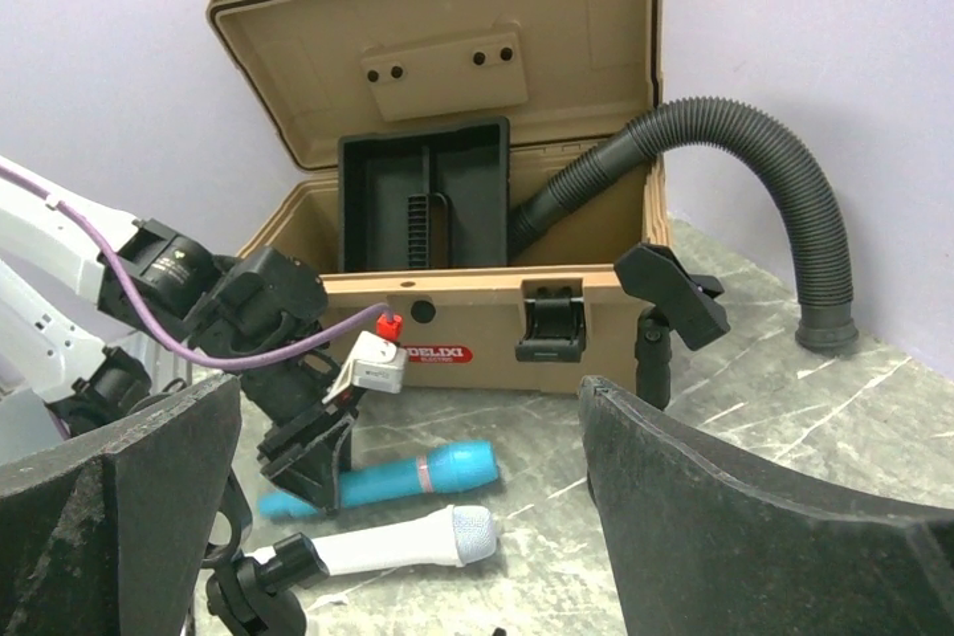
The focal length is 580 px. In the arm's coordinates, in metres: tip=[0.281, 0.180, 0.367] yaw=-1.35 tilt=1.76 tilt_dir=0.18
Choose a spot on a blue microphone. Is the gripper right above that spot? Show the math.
Blue microphone: pixel (455, 469)
Where the gripper would land: below the image
Error right in the image ~ -0.041 m
Error up in the image ~ 0.216 m
Image right, in the arm's axes = (cos(yaw), sin(yaw)) = (cos(-1.35), sin(-1.35)) = (0.219, -0.976)
Image up, in the arm's axes = (-sin(yaw), cos(yaw)) = (0.976, 0.219)
Move = error right * image right + error up * image up = -0.041 * (0.219, -0.976) + 0.216 * (0.976, 0.219) = (0.202, 0.087) m
New position = tip + move = (0.281, 0.180) + (0.202, 0.087) = (0.483, 0.267) m
Length of the move = sqrt(0.202**2 + 0.087**2) = 0.220 m
Lined up (within 0.02 m)? 0.220 >= 0.02, so no
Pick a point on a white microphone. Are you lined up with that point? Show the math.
White microphone: pixel (448, 537)
Where the gripper would land: below the image
Error right in the image ~ -0.047 m
Error up in the image ~ 0.147 m
Image right, in the arm's axes = (cos(yaw), sin(yaw)) = (cos(-1.35), sin(-1.35)) = (0.219, -0.976)
Image up, in the arm's axes = (-sin(yaw), cos(yaw)) = (0.976, 0.219)
Move = error right * image right + error up * image up = -0.047 * (0.219, -0.976) + 0.147 * (0.976, 0.219) = (0.133, 0.078) m
New position = tip + move = (0.281, 0.180) + (0.133, 0.078) = (0.414, 0.258) m
Length of the move = sqrt(0.133**2 + 0.078**2) = 0.154 m
Lined up (within 0.02 m)? 0.154 >= 0.02, so no
